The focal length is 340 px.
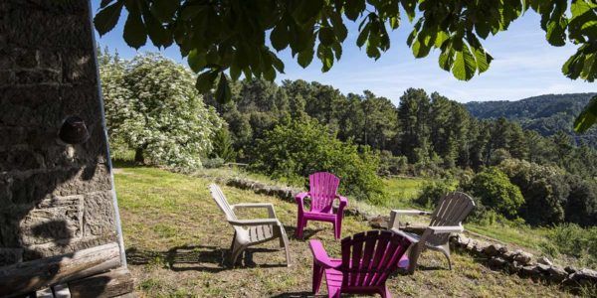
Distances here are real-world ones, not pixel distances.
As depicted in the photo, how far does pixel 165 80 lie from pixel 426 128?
5022 cm

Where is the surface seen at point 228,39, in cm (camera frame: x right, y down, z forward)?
(-26, -40, 126)

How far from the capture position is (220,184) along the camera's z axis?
28.3 feet

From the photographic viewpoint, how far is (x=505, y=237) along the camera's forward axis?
1145 cm

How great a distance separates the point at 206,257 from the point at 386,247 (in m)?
2.28

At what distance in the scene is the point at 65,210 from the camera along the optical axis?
2.16 meters

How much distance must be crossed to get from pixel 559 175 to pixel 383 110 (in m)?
26.3

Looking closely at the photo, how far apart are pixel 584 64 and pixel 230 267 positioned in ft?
11.5

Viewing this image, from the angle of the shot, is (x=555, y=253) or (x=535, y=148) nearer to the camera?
(x=555, y=253)

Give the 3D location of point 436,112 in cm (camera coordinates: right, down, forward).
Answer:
(2240, -590, 5556)

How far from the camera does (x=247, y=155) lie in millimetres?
31672

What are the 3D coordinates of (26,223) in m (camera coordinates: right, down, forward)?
(-1.64, 0.45, 2.06)

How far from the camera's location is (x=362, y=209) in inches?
254

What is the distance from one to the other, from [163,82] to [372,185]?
869 centimetres

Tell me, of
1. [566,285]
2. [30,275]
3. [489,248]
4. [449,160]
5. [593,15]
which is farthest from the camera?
[449,160]

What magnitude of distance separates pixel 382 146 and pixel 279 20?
52300 mm

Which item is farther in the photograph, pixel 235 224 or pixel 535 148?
pixel 535 148

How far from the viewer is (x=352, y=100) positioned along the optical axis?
51781mm

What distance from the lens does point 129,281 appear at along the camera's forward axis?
2.00 meters

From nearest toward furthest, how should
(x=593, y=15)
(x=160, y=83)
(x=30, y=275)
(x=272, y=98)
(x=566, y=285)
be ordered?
(x=593, y=15) → (x=30, y=275) → (x=566, y=285) → (x=160, y=83) → (x=272, y=98)

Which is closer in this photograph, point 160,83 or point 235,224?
point 235,224

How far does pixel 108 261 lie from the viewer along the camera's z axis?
206 centimetres

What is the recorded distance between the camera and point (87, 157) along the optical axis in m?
2.20
